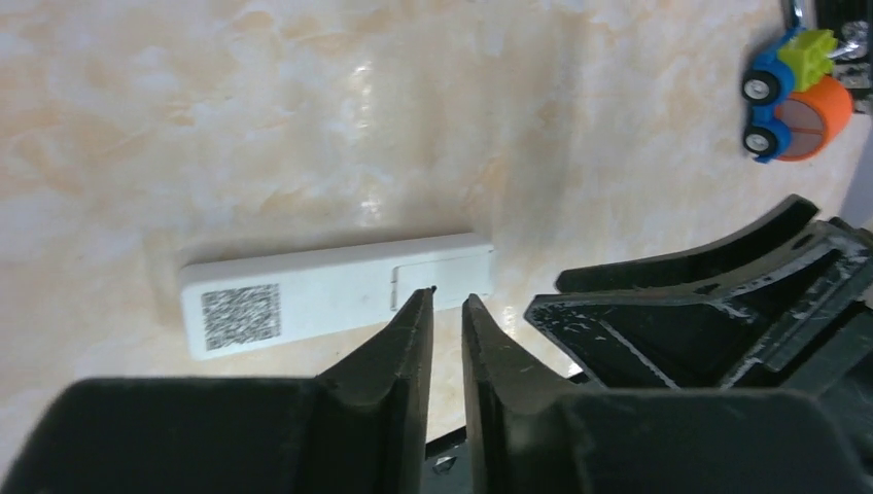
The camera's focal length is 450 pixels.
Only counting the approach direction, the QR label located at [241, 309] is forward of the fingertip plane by 1.5 centimetres.
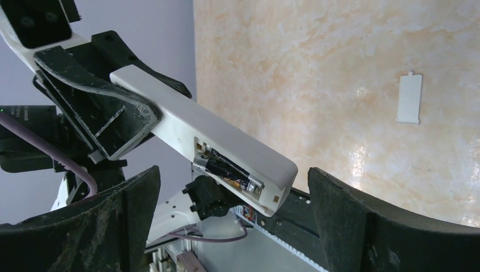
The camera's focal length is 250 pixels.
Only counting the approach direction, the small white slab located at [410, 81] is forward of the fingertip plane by 16.8 centimetres.
